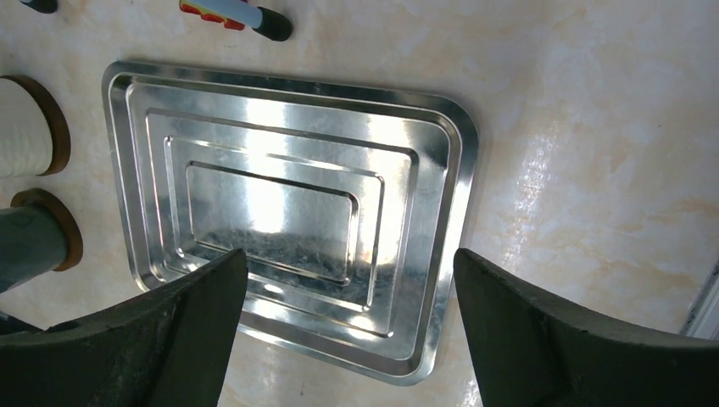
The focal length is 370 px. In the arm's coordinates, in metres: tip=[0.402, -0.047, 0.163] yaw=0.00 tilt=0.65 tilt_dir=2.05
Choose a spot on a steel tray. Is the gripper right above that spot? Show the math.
Steel tray: pixel (287, 127)
Where the gripper would land: (415, 180)
Offset right in the picture: about -0.108 m
Offset up in the picture: about 0.035 m
Picture right, in the arm's axes = (cos(yaw), sin(yaw)) = (cos(0.00), sin(0.00)) = (1.000, 0.000)
Picture up, in the arm's axes = (-sin(yaw), cos(yaw)) = (0.000, 1.000)
Move = offset right * picture right + offset up * picture up = -0.108 * (1.000, 0.000) + 0.035 * (0.000, 1.000) = (-0.108, 0.035) m
Goal = tip + move = (0.402, -0.047) + (-0.108, 0.035) = (0.294, -0.012) m
Length of the move = sqrt((-0.108)^2 + 0.035^2) = 0.114 m
Lined up (within 0.02 m)? 0.114 >= 0.02, so no
